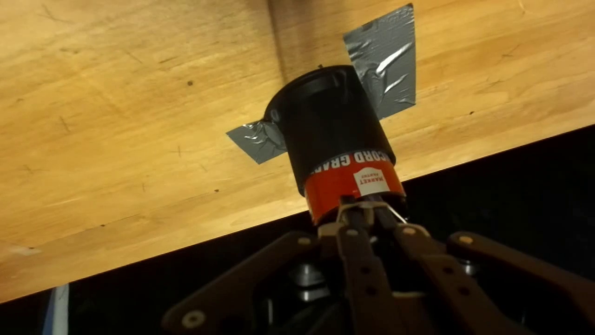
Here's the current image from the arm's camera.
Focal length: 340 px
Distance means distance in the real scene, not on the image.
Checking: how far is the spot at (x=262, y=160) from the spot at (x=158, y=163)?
9.9 cm
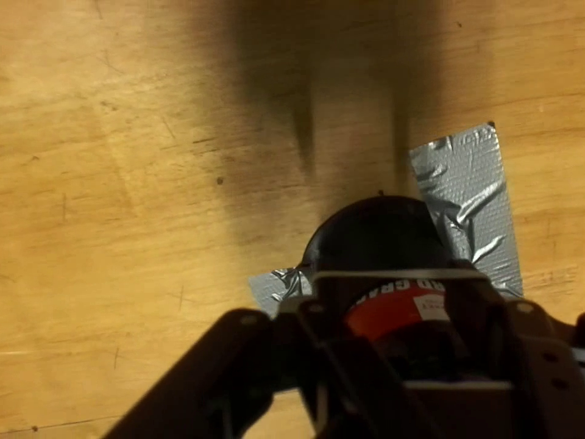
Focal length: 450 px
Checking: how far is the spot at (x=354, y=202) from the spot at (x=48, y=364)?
23.7 cm
